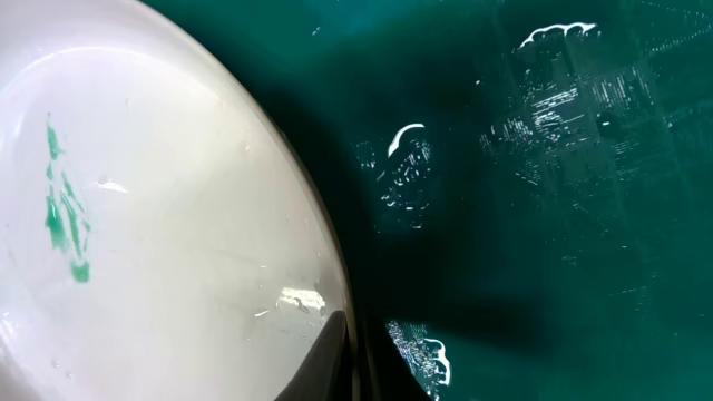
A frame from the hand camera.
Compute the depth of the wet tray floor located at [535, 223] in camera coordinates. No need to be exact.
9 cm
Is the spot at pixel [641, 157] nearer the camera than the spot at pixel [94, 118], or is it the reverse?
the spot at pixel [641, 157]
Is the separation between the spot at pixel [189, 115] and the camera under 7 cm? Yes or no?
no
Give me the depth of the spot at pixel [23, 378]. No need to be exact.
14 cm
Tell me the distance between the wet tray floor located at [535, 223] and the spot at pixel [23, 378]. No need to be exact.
20 cm
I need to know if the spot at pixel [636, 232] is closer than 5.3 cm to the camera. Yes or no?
no
